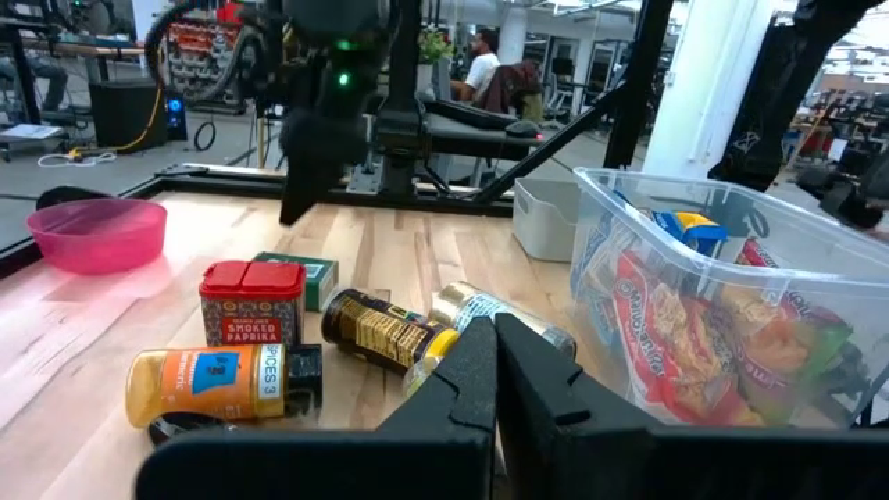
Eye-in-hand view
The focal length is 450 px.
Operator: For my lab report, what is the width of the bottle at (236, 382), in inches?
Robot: Approximately 1.7 inches.
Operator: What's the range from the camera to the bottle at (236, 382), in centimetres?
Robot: It's roughly 27.3 centimetres from the lens.
